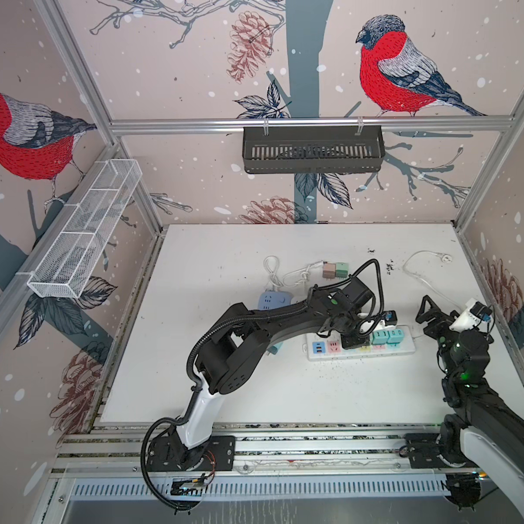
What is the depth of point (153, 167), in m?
1.083
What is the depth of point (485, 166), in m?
1.063
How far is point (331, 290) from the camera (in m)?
0.732
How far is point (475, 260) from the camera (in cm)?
118.1
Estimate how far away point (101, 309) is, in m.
0.944
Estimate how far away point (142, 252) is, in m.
1.192
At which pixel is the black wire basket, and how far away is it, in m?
(292, 150), 1.076 m
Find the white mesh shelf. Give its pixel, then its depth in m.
(110, 181), 0.926 m
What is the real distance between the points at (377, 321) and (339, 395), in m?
0.244
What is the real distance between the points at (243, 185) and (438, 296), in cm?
76.0
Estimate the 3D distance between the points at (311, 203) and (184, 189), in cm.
47.4
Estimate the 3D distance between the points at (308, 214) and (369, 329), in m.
0.610
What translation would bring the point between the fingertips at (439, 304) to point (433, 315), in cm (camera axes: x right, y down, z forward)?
-5.2, 1.2, -8.5
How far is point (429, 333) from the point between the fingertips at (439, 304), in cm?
10.8
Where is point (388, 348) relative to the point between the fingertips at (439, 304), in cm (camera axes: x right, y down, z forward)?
-12.4, 12.8, 3.6
